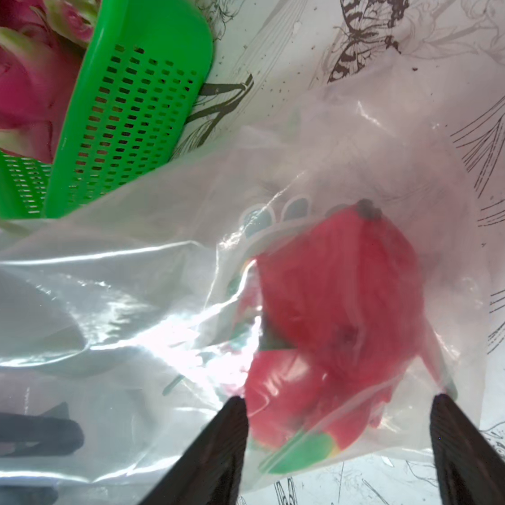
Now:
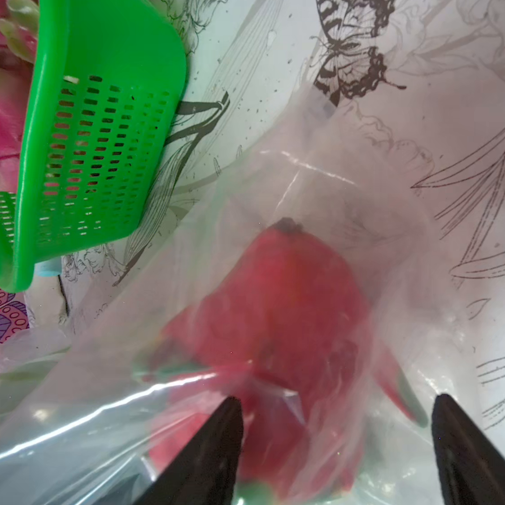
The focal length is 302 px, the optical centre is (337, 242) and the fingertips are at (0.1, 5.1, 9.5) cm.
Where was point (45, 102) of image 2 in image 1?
[98, 63]
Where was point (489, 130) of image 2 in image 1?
[486, 103]
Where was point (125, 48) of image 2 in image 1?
[166, 27]
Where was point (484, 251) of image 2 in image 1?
[481, 203]
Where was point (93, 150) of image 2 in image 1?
[126, 118]
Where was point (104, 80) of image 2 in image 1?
[145, 52]
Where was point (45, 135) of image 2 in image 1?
[91, 95]
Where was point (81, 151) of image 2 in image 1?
[115, 117]
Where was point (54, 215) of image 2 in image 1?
[82, 176]
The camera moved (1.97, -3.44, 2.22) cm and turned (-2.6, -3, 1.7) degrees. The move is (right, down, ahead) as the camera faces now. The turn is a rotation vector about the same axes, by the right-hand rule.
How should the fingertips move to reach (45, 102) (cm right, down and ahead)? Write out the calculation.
Same point in image 1: (98, 63)
Lens distortion: small
Corrected for the turn = (98, 63) rotated by (2.6, 3, -1.7) degrees = (111, 59)
Shift in x = 111 - 45 = 66 px
Pixels from centre = 111 - 337 = -226 px
Depth = (focal length * move right - pixels from centre * move ahead) / shift = (302 * 1.97 - (-226) * 2.22) / 66 = (594.94 - (-501.72)) / 66 = 1096.66 / 66 = 16.6 cm
Right of the camera: about -16.0 cm
Down from the camera: about -7.3 cm
Offset = (right, down, depth) - fingertips = (-16.0, -7.3, 16.6) - (0.1, 5.1, 9.5) = (-16.1, -12.4, 7.1) cm
If I closed now, would that point be between the fingertips? no
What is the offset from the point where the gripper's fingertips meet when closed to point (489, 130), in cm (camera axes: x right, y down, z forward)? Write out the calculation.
Same point in image 1: (486, 103)
Lens distortion: small
Corrected for the turn = (486, 103) rotated by (2.6, 3, -1.7) degrees = (505, 77)
Shift in y = 77 - 130 = -53 px
Pixels from centre = 77 - 242 = -165 px
Depth = (focal length * move down - pixels from centre * move ahead) / shift = (302 * (-3.44) - (-165) * 2.22) / (-53) = (-1038.88 - (-366.3)) / (-53) = -672.58 / (-53) = 12.7 cm
Right of the camera: about 6.4 cm
Down from the camera: about -4.4 cm
Offset = (right, down, depth) - fingertips = (6.4, -4.4, 12.7) - (0.1, 5.1, 9.5) = (6.3, -9.5, 3.2) cm
If I closed now, would that point be between the fingertips? no
